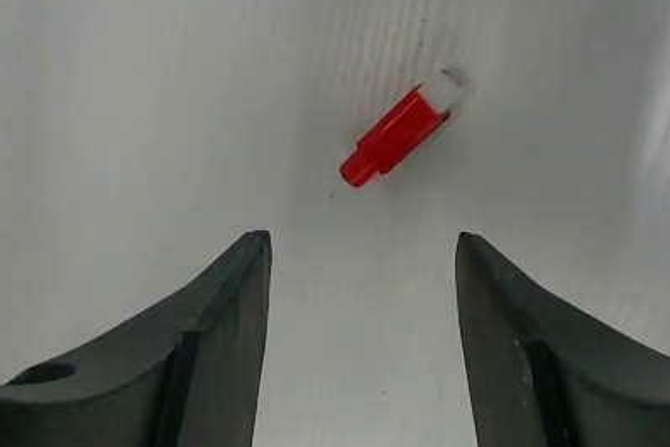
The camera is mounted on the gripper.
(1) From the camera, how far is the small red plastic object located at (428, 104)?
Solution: 6.8 in
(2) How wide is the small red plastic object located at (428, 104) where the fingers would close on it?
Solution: 0.4 in
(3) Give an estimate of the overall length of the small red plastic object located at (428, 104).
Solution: 1.6 in
